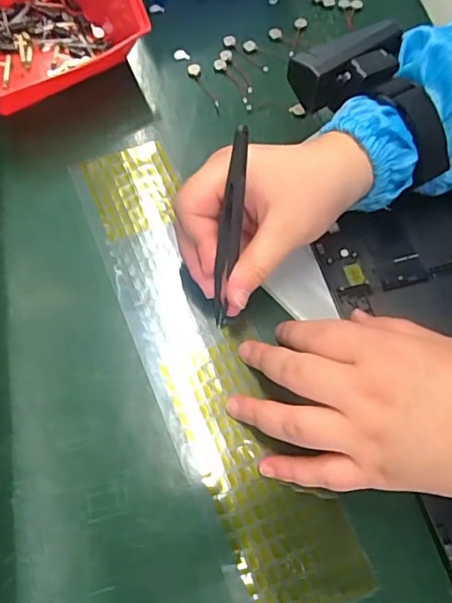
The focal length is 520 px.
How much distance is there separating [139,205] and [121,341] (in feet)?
0.318

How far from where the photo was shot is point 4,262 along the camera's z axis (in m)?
0.331

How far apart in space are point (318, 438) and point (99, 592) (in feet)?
0.431

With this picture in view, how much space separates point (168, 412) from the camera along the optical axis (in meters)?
0.291

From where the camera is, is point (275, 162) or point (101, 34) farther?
point (101, 34)

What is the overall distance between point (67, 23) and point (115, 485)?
353mm

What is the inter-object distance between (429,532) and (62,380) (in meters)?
0.213

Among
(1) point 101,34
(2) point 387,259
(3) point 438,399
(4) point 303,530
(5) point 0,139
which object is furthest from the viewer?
(1) point 101,34

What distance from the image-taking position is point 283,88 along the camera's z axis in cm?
39.9

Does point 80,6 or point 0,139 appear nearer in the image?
point 0,139

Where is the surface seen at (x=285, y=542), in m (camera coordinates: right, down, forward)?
(0.031, 0.124, 0.265)

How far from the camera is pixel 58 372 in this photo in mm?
298

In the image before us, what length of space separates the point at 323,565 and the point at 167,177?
0.852ft

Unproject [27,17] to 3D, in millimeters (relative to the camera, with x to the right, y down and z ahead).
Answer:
(-155, -222, 411)

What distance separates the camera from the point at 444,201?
35.4 cm

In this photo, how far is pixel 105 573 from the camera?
0.255 meters

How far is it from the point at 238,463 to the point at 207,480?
0.061ft

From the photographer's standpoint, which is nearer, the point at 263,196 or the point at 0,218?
the point at 263,196

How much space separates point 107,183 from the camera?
0.360m

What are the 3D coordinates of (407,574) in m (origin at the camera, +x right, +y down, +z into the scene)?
(0.091, 0.137, 0.260)

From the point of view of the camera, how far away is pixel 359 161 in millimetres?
298

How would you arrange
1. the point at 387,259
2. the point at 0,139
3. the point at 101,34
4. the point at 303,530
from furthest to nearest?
the point at 101,34 > the point at 0,139 > the point at 387,259 > the point at 303,530

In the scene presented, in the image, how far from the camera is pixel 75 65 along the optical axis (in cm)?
40.2
